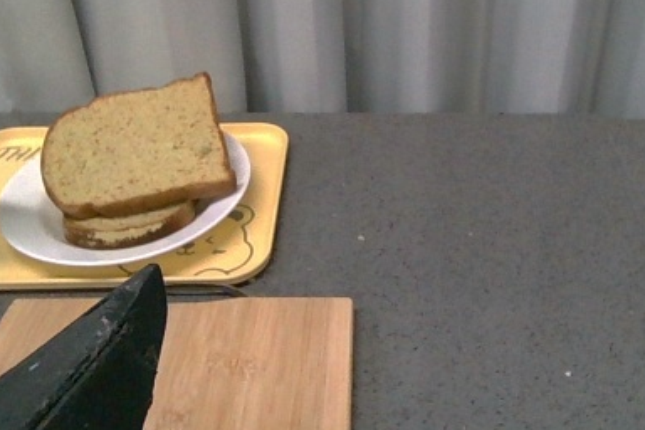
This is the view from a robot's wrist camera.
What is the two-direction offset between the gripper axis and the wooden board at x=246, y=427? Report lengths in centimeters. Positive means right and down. (-8, 26)
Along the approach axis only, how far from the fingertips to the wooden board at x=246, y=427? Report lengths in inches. 7
